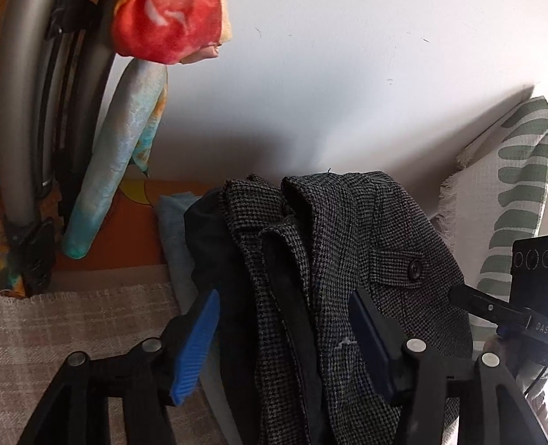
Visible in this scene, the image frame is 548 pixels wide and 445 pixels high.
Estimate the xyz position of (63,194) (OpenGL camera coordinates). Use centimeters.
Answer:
(-11.1, 1.4, -11.0)

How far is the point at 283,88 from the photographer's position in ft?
0.533

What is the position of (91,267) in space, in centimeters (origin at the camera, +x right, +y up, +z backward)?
(-11.7, -2.9, -14.3)

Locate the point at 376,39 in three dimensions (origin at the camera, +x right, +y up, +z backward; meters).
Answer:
(0.067, 0.121, -0.139)

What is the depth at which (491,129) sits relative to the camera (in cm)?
33.5

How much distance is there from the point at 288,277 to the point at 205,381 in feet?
0.287

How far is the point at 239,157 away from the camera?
8.61 inches

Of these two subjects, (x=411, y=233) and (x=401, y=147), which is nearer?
(x=411, y=233)

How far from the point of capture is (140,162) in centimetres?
12.5

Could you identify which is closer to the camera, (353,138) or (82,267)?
(82,267)

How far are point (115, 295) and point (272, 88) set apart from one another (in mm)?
166

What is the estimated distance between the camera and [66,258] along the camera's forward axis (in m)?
0.134

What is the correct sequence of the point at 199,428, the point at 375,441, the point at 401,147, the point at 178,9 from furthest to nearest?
the point at 401,147, the point at 199,428, the point at 375,441, the point at 178,9

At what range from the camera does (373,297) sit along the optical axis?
15.9 cm

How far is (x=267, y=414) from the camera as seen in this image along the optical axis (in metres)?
0.099

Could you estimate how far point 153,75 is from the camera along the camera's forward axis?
2.88 inches

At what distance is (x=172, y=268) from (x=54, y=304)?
85 millimetres

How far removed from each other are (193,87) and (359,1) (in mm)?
110

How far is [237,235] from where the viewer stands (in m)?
0.136

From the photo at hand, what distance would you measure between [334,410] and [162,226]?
0.521 feet

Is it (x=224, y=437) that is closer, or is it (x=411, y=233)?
(x=224, y=437)

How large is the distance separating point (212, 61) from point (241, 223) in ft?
0.299

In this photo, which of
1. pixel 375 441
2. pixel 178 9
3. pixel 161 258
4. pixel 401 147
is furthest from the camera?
pixel 401 147
